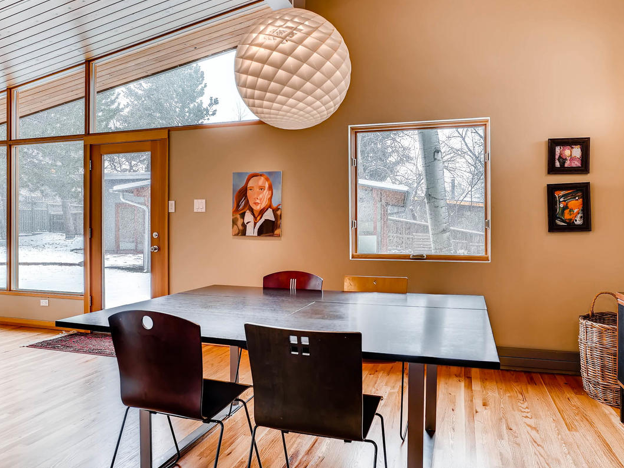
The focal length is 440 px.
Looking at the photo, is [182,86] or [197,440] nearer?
[197,440]

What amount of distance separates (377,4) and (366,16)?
0.13 m

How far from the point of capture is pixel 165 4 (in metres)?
3.87

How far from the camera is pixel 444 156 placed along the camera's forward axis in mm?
3736

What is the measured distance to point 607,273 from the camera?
3.39 m

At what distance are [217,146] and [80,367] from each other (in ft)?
7.35

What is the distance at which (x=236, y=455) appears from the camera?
2.27 meters

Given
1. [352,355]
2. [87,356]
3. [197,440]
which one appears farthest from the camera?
[87,356]

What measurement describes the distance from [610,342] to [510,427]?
0.97 m

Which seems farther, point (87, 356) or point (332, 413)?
point (87, 356)

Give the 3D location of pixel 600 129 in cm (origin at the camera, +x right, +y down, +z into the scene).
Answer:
(223, -81, 335)

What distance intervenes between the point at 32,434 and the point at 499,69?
4.04 metres

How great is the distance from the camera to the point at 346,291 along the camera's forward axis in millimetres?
2910

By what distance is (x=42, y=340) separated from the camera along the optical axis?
447 centimetres

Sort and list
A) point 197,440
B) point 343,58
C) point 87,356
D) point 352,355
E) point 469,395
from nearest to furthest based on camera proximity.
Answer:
point 352,355 → point 343,58 → point 197,440 → point 469,395 → point 87,356

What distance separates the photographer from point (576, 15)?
3372 mm

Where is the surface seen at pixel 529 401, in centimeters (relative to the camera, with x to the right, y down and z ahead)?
(144, 110, 293)

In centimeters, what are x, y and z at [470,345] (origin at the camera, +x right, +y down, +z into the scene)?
(55, 38, 153)

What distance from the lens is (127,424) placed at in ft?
8.70

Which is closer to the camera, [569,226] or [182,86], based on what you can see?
[569,226]

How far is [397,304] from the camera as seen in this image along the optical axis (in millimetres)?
2335

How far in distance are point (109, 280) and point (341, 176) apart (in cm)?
272

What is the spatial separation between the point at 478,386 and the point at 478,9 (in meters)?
2.98
